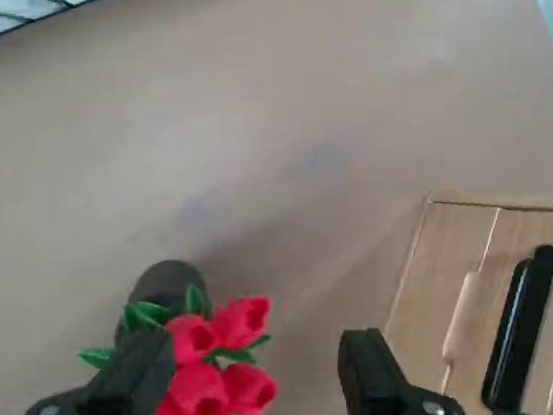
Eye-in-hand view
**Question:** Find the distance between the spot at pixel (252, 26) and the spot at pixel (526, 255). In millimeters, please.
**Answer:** The distance is about 470 millimeters.

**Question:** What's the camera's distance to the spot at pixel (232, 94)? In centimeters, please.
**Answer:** 56.5 centimeters from the camera.

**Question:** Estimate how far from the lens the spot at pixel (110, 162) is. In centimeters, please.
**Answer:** Its depth is about 53.2 centimeters.

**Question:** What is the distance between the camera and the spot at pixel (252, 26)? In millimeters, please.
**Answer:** The camera is 566 millimeters from the spot at pixel (252, 26).

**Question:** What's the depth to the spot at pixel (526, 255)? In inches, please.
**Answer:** Around 16.9 inches.

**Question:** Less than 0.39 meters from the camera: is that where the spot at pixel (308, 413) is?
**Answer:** No

